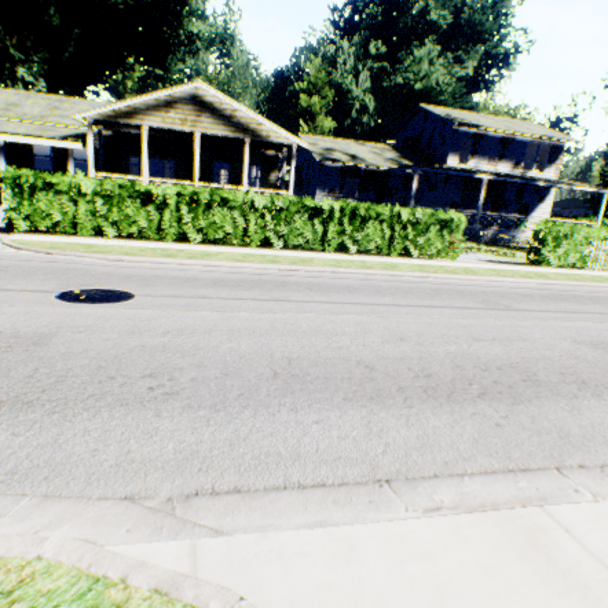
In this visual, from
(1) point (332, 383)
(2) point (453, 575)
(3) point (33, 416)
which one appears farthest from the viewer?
(1) point (332, 383)

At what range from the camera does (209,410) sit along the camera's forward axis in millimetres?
3626

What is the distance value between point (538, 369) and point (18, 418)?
5.48 m

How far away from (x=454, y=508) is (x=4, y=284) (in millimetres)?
7506

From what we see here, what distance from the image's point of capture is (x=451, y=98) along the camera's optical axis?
147ft

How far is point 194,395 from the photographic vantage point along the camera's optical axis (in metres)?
3.87

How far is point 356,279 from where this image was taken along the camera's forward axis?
1091 centimetres

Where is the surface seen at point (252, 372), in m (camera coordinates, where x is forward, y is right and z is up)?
(4.52, -0.53, -0.71)

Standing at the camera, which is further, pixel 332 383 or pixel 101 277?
pixel 101 277

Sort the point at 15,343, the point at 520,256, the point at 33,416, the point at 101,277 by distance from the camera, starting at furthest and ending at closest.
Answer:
the point at 520,256
the point at 101,277
the point at 15,343
the point at 33,416

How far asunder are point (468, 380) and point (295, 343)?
2.09 m

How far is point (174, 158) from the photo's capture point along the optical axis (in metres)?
26.1

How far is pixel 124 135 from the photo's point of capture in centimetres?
2521

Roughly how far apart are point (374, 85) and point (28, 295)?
51.3 metres

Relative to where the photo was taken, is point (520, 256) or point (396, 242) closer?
point (396, 242)

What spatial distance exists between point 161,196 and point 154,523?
12430 mm

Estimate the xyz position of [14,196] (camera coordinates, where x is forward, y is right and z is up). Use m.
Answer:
(12.52, -8.14, 3.02)

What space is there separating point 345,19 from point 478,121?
28.9m

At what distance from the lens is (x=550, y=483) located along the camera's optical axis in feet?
9.86

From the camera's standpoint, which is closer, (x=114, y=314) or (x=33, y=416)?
(x=33, y=416)

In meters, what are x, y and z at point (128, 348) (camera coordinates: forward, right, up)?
(4.85, -1.94, -0.50)

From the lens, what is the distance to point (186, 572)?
2038mm

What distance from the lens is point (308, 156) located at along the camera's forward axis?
34572 mm
